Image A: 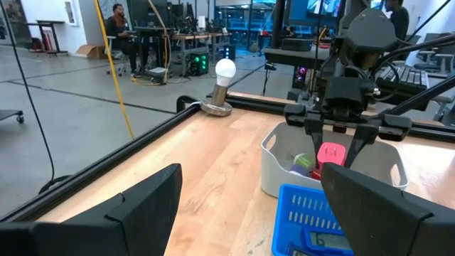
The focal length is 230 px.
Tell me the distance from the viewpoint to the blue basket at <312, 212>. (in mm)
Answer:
301 mm.
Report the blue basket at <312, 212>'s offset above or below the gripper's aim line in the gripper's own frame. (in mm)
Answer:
149 mm down.
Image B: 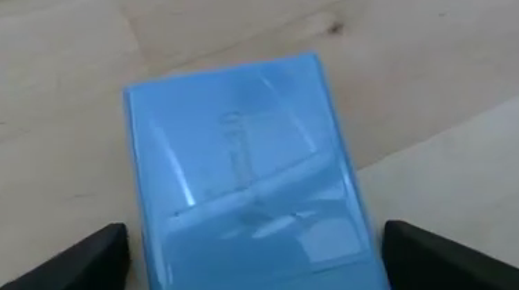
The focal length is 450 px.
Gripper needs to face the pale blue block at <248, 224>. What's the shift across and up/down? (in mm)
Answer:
3 mm left and 15 mm up.
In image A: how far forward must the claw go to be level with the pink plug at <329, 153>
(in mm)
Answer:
212 mm.
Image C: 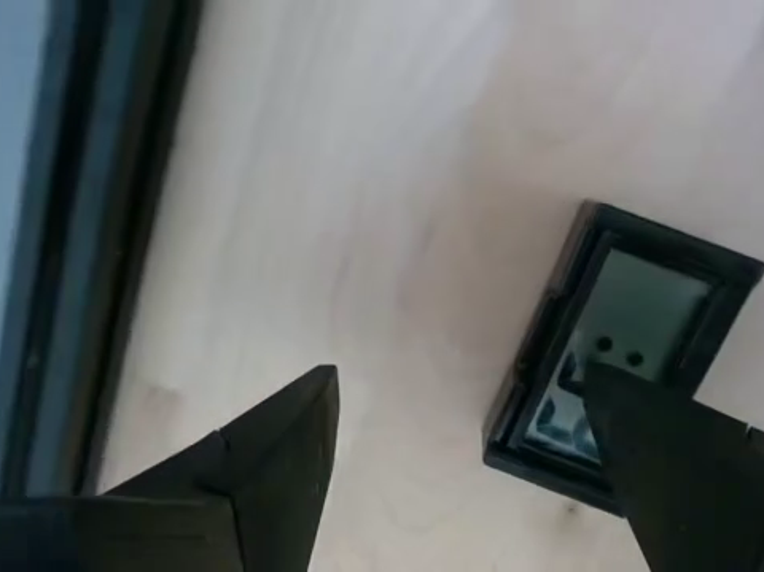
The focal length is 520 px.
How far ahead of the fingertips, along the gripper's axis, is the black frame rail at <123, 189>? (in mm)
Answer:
13 mm.
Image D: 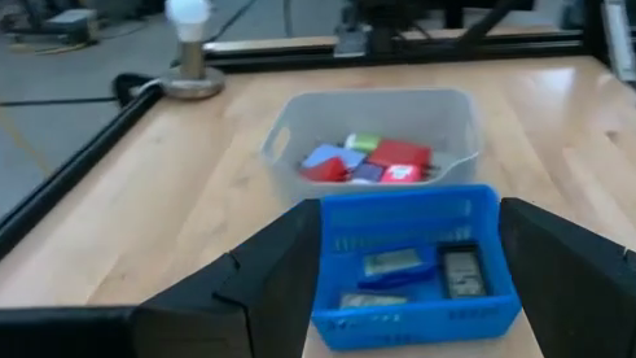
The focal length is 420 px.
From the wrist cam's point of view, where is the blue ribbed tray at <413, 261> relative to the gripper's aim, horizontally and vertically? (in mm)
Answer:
24 mm right and 150 mm down.
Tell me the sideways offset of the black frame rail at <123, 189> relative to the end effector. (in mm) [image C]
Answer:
72 mm left.
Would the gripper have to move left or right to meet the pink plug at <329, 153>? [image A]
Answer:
Right.
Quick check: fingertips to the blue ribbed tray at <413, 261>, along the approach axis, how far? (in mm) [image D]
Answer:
186 mm.
